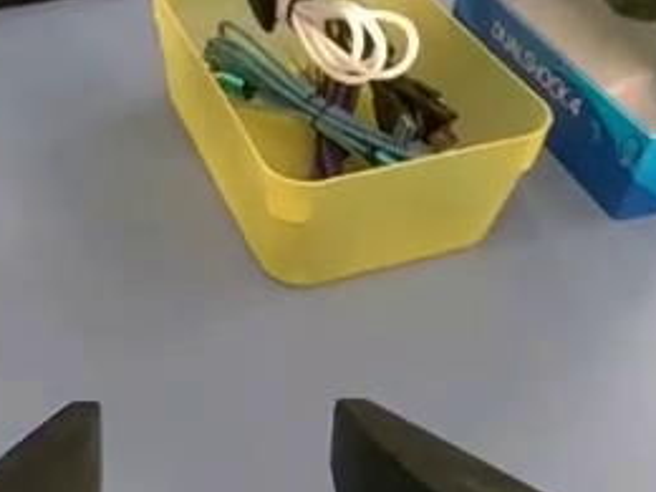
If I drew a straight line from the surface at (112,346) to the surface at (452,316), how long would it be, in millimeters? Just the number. 143
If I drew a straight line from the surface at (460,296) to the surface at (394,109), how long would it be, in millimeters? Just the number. 99
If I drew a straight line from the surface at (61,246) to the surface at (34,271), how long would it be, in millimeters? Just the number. 19
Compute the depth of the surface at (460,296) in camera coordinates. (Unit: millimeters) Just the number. 368
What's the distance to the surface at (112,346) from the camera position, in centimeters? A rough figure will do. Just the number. 32
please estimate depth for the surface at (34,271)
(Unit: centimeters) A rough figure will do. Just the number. 35
